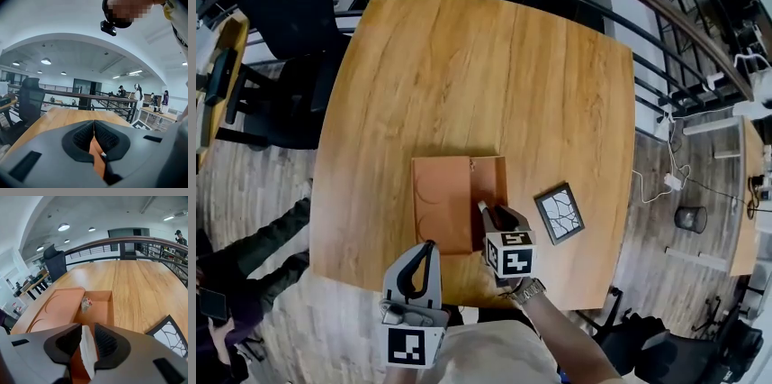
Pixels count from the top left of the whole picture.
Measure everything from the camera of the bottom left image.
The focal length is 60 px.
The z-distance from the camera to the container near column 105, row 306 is 24.0 centimeters.
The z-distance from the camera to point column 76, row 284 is 42.6 centimeters.
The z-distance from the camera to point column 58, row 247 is 488.0 centimeters.
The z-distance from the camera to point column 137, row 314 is 19.2 centimeters.
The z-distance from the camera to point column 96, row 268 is 56.6 centimeters.
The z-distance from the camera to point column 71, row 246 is 531.0 centimeters.
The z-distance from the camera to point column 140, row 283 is 30.7 centimeters.
